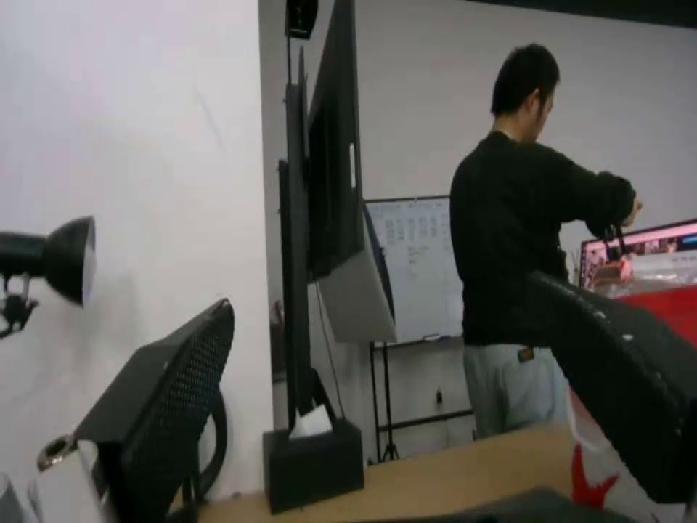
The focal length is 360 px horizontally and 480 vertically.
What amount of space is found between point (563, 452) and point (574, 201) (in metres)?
0.622

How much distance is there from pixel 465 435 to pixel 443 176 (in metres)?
1.637

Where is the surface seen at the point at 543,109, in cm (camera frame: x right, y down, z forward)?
(71.2, -42.0, 127.6)

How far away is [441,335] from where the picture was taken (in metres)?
2.842

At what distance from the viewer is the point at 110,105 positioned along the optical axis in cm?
75.2

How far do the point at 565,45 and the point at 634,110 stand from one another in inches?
34.07

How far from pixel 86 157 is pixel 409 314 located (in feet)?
7.749

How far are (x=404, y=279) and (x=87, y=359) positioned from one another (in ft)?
7.566

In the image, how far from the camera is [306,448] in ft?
2.367

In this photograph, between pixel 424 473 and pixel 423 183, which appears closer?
pixel 424 473

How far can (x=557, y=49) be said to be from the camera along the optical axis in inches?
128.86

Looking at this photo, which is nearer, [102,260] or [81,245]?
[81,245]

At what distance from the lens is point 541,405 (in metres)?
1.042

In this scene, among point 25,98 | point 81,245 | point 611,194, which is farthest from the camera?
point 611,194

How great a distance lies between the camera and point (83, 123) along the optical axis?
73.7 centimetres

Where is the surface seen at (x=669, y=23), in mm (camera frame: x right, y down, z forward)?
(3257, -1820, 3558)

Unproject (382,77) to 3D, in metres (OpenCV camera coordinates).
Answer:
(0.285, -1.156, 2.923)

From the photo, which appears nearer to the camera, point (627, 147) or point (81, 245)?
point (81, 245)

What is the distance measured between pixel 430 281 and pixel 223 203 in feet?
7.399

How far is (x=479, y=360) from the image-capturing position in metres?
1.230

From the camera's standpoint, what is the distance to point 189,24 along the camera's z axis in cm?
80.3

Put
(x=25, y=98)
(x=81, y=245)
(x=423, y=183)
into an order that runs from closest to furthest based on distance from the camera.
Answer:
(x=81, y=245)
(x=25, y=98)
(x=423, y=183)

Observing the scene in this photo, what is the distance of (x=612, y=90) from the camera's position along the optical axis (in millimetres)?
3384
